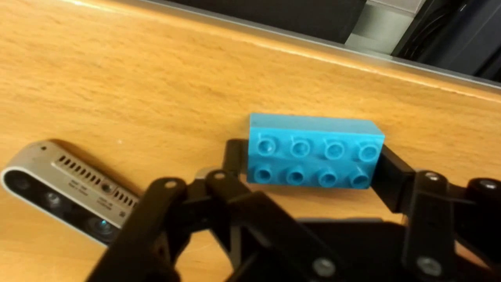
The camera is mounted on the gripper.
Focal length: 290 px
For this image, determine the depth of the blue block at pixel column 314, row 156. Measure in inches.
Maybe 5.7 inches.
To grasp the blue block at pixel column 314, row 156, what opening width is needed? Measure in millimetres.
About 37 millimetres, judging by the image.
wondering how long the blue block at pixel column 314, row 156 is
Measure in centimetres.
About 6.5 centimetres, I think.
